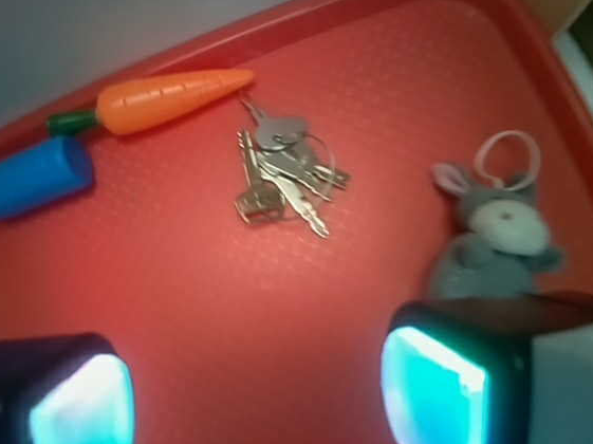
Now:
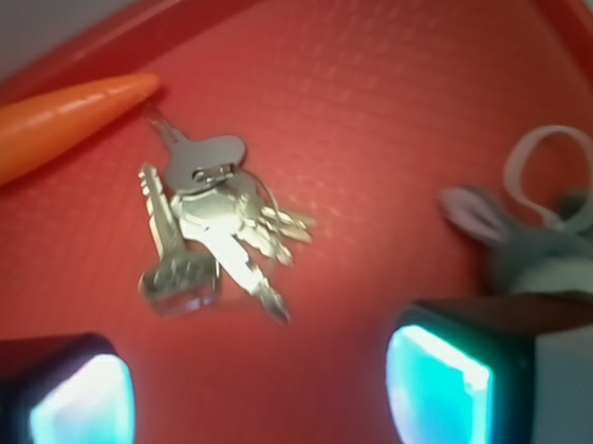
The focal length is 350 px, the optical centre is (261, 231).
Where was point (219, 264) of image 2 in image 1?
[284, 197]
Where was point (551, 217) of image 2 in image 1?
[500, 183]
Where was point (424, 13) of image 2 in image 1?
[431, 51]
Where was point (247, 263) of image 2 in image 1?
[302, 198]
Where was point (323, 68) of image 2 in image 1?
[363, 80]
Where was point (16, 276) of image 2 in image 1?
[133, 197]
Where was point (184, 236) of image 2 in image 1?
[262, 177]
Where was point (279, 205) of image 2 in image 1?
[327, 164]
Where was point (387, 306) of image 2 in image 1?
[392, 234]
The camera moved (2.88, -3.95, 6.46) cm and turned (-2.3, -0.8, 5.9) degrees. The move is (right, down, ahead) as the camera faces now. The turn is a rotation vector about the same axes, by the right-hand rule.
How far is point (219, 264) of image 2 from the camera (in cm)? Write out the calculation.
Match in image 1: (284, 197)
Lens distortion: small
With the camera's turn undone = (284, 197) rotated by (2.3, 0.8, -5.9) degrees = (285, 180)
Shift in y = 180 - 264 = -84 px
Pixels from centre = 180 - 231 = -51 px
Depth = (focal length · move down - pixels from centre · move ahead) / shift = (350 · (-3.95) - (-51) · 6.46) / (-84) = (-1382.5 - (-329.46)) / (-84) = -1053.04 / (-84) = 12.5 cm
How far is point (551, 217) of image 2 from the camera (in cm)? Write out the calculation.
Match in image 1: (500, 183)
Lens distortion: too large to triangulate
Estimated depth ≈ 11.3 cm
